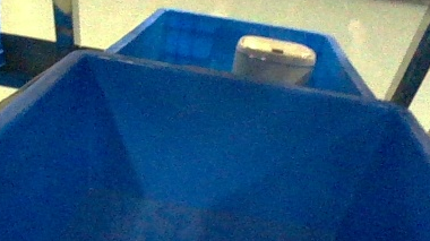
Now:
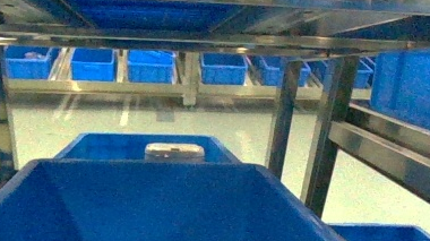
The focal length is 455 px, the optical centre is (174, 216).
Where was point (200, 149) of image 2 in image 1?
[311, 56]
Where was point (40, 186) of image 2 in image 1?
[79, 93]
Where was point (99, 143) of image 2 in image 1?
[180, 24]
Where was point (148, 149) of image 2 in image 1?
[241, 46]
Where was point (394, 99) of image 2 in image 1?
out of view
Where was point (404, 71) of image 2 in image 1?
out of view
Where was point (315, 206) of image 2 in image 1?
out of view
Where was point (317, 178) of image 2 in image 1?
out of view
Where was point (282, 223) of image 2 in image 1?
out of view
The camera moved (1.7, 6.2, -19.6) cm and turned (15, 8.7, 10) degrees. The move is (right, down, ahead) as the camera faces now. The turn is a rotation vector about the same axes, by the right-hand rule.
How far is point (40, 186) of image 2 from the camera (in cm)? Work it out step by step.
Match in image 1: (79, 93)
Lens distortion: small
With the camera's turn undone = (79, 93) rotated by (-15, -8.7, -10) degrees = (-2, 236)
Shift in y = 236 − 186 = 50 px
Pixels from centre = 236 − 216 = 20 px
Depth = (focal length × move down − pixels from centre × move ahead) / shift = (455 × 6.2 − 20 × (-19.6)) / 50 = (2821 − (-392)) / 50 = 3213 / 50 = 64.3 cm
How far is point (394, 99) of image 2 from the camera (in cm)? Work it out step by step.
Match in image 1: out of view, so can't triangulate
Depth by eye ≈ 104.8 cm
